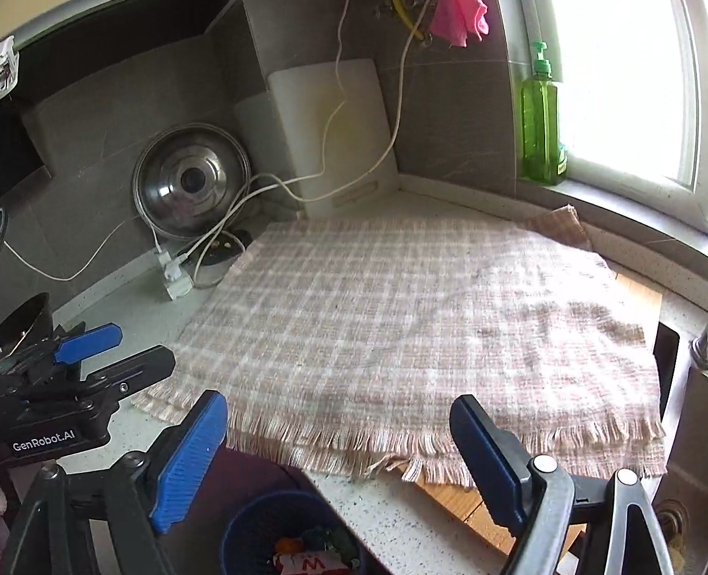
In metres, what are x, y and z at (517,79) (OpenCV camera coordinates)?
(0.312, -0.394, 0.465)

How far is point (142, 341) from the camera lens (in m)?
0.491

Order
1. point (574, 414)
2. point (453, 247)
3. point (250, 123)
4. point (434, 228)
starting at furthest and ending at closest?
point (250, 123), point (434, 228), point (453, 247), point (574, 414)

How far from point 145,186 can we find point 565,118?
0.934 meters

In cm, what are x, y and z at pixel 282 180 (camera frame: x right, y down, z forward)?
(-16.0, -24.5, 70.4)

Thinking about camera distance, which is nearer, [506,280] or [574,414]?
[574,414]

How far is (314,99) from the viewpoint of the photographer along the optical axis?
60.3cm

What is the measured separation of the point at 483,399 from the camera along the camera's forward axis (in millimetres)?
279

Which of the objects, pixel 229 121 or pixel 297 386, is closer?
pixel 297 386

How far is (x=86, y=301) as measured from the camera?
63.8cm

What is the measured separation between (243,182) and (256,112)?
0.204m

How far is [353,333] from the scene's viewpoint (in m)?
0.413

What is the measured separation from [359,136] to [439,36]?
0.998 feet

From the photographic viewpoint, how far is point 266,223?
31.28 inches

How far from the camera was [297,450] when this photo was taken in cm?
29.3

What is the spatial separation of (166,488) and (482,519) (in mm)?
241

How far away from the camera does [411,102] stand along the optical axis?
0.664 meters

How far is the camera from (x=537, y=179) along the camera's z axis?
0.561m

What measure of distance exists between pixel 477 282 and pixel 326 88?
19.91 inches

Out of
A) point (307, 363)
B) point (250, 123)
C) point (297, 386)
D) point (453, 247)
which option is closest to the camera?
point (297, 386)

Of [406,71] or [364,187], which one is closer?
[406,71]

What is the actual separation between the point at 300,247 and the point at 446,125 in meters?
0.412

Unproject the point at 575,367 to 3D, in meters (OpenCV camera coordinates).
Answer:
(0.239, 0.082, 0.285)
